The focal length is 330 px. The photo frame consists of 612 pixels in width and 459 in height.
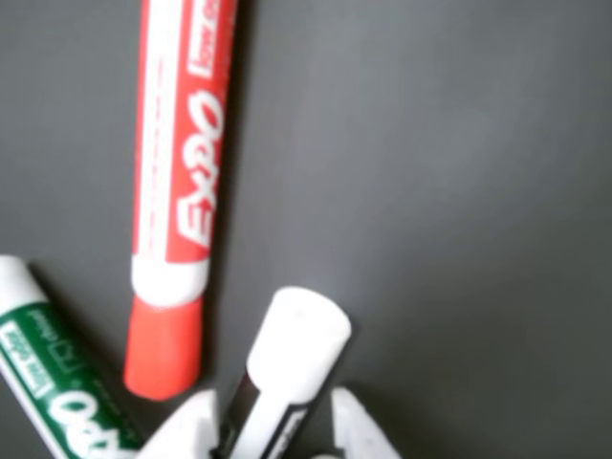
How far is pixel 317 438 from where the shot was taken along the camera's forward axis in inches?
4.26

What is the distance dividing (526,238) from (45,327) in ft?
0.479

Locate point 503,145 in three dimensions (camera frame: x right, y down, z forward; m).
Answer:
(0.048, -0.021, 0.080)

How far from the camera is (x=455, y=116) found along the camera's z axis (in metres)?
0.082

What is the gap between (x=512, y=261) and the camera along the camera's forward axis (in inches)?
3.32

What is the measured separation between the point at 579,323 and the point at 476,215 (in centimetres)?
3.7

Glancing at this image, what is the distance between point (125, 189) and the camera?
4.33 inches

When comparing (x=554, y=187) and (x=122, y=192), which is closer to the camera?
(x=554, y=187)

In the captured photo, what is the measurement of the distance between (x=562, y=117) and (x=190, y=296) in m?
0.105

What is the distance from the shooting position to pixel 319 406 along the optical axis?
0.348 feet

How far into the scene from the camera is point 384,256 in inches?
3.64

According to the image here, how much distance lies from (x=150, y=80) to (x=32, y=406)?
10.3cm

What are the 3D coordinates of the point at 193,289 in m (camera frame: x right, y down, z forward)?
(-0.032, 0.016, 0.096)

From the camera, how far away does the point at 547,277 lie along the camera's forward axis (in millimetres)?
83

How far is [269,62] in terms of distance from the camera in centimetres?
9.1

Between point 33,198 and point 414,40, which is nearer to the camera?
point 414,40

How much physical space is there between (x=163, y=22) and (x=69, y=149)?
0.213 ft

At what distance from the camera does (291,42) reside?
0.290ft

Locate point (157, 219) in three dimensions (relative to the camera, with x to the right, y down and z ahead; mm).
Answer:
(-38, -4, 87)

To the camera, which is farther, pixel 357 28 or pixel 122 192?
pixel 122 192

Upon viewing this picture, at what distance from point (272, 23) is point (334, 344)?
3.39 inches
